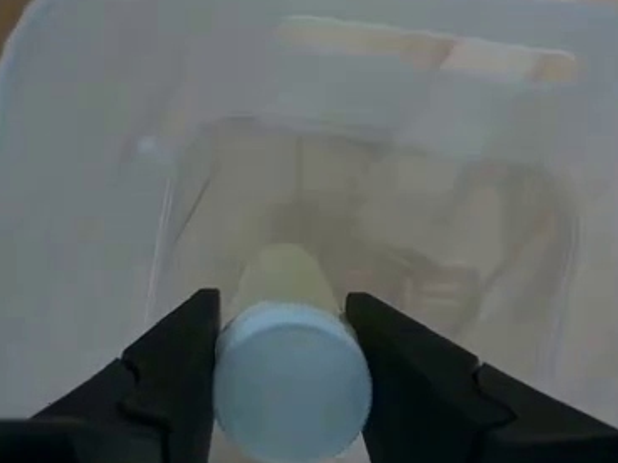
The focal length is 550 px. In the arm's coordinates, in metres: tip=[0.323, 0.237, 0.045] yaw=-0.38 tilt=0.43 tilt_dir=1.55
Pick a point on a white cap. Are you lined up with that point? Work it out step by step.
White cap: pixel (279, 383)
Where the gripper would land: (293, 322)
Gap right in the image ≈ -0.001 m
Gap up in the image ≈ -0.006 m
Image right, in the arm's axes = (cos(yaw), sin(yaw)) = (cos(-0.38), sin(-0.38)) = (0.929, -0.371)
Image up, in the arm's axes = (-sin(yaw), cos(yaw)) = (0.371, 0.929)
Move = gap right * image right + gap up * image up = -0.001 * (0.929, -0.371) + (-0.006) * (0.371, 0.929) = (-0.003, -0.005) m
New position = tip + move = (0.323, 0.237) + (-0.003, -0.005) = (0.320, 0.232) m
Length of the move = sqrt((-0.003)^2 + (-0.005)^2) = 0.006 m
Lined up (within 0.02 m)? 0.006 < 0.02, so yes
